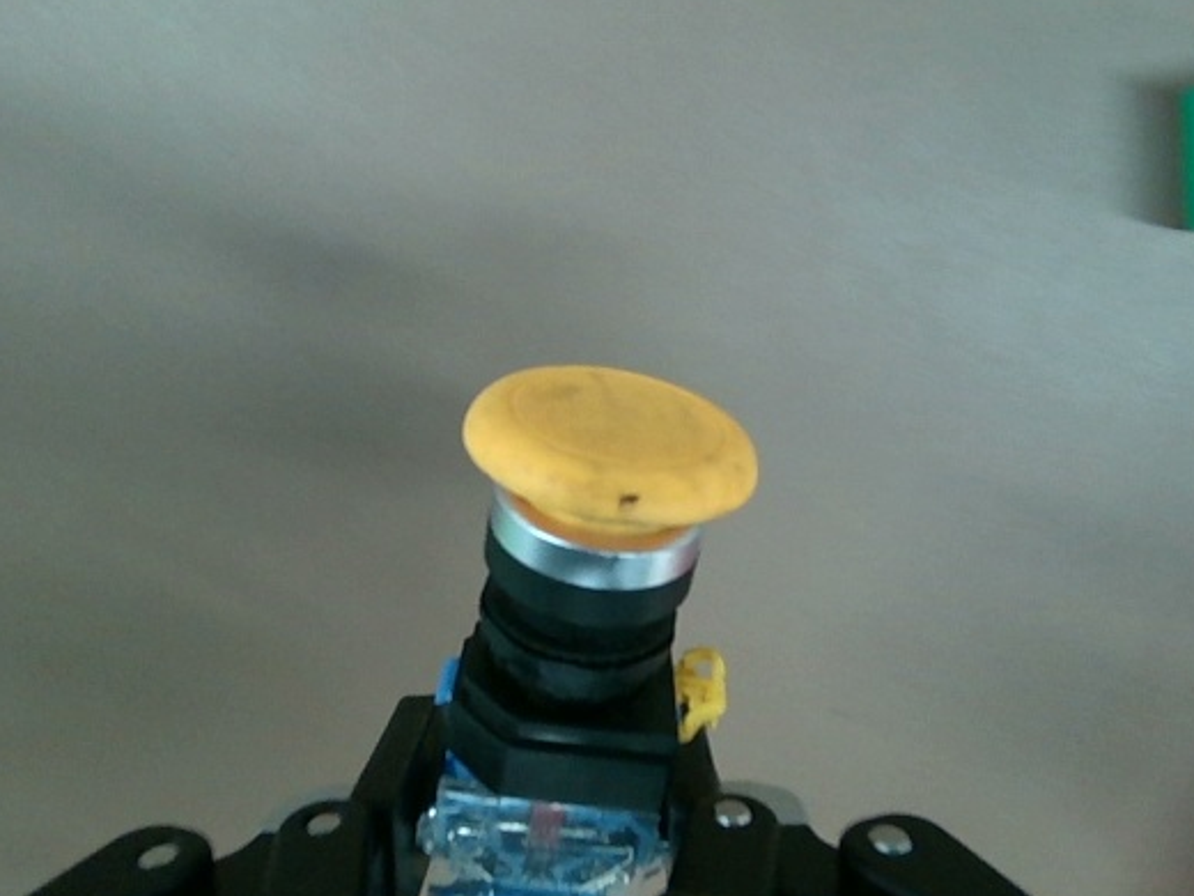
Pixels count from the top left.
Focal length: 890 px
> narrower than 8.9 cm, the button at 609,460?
yes
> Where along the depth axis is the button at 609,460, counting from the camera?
From the lens, the button at 609,460 is about 12.2 cm away.
